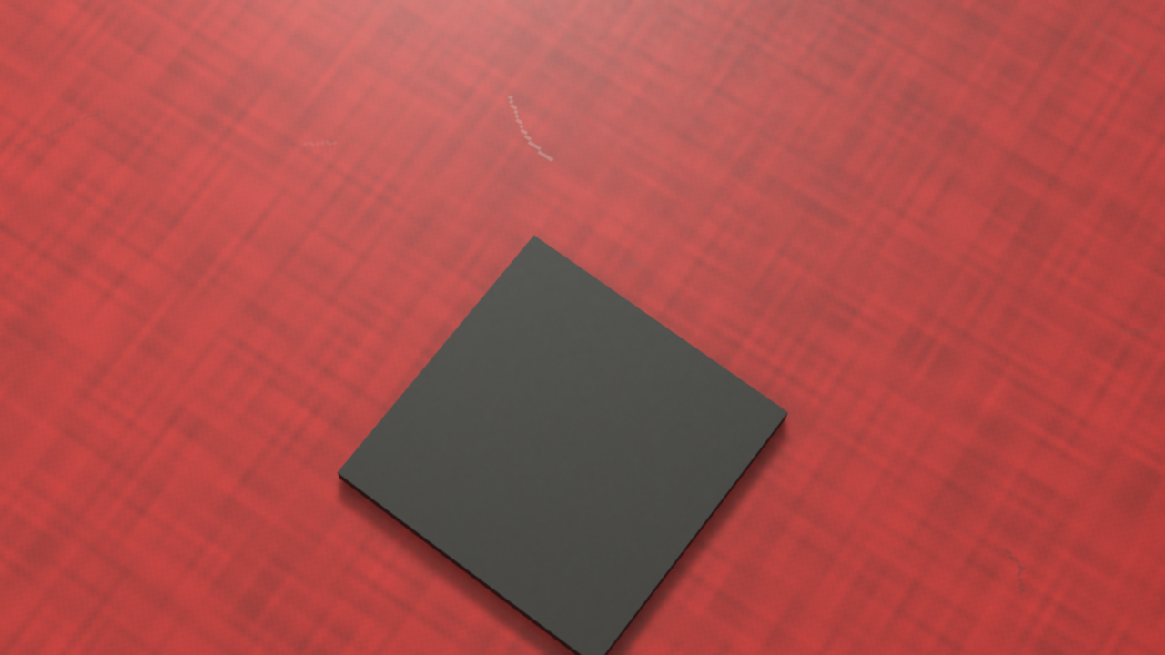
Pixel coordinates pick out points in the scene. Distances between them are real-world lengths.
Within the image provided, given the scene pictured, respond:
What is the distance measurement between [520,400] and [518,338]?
0.012 m

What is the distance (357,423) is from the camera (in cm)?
37.4

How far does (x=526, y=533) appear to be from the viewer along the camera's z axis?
363 mm

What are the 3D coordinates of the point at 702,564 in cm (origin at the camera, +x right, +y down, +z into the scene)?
(2.1, 4.1, 36.5)

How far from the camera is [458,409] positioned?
37.1 centimetres

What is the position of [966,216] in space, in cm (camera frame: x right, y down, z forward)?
(7.1, -2.1, 38.8)

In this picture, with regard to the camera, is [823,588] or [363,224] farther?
[363,224]

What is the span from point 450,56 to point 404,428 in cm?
7.7

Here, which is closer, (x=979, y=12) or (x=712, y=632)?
(x=712, y=632)

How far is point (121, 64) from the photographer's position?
1.310ft

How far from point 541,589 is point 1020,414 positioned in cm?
9.2

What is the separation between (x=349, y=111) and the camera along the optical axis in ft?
1.298

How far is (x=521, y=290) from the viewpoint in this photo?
37.9 centimetres

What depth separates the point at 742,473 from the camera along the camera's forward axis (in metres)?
0.368

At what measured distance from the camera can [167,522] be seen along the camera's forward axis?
1.204ft

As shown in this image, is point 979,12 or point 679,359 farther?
point 979,12
